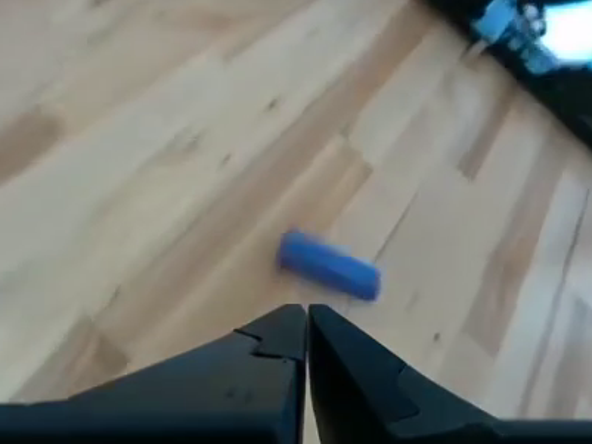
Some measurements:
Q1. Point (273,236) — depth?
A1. The depth is 35.4 centimetres.

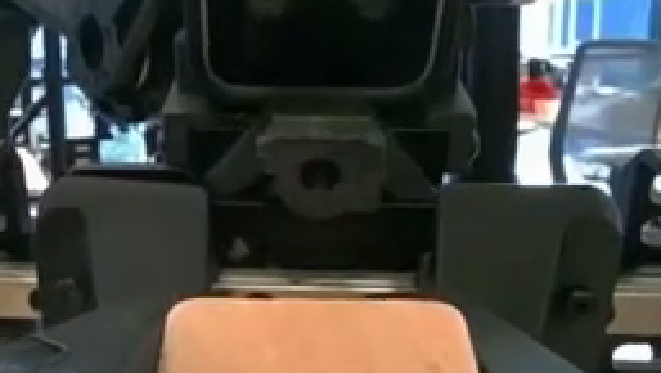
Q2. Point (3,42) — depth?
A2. The depth is 47.1 centimetres.

